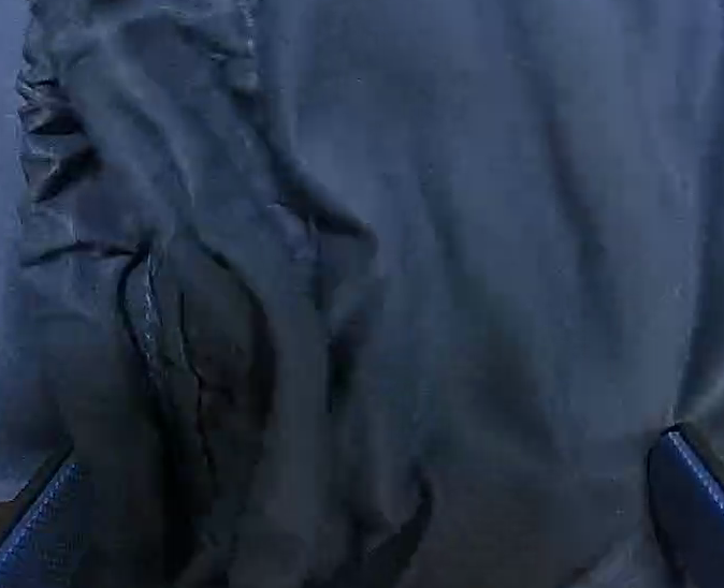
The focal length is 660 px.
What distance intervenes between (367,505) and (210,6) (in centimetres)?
7.3

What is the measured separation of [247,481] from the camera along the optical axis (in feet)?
0.29

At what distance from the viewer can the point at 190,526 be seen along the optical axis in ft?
0.30

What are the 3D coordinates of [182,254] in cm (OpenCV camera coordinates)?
(-2.3, -0.5, 8.4)

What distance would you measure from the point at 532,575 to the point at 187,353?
2.39 inches

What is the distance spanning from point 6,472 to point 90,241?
0.04m

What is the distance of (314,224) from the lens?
8.7 centimetres

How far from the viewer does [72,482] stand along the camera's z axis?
89 mm

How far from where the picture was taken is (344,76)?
8.5cm

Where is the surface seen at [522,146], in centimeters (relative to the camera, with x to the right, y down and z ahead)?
(2.2, -2.0, 8.7)

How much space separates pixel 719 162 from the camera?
95 millimetres

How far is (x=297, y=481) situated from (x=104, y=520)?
0.03 meters

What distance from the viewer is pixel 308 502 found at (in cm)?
8.6

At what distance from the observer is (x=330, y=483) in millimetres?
90

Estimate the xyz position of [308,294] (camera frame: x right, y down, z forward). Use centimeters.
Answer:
(-0.7, 0.0, 8.6)

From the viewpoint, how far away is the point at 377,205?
8.6 cm

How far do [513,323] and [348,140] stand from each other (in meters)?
0.03

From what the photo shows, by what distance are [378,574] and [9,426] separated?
0.207 ft
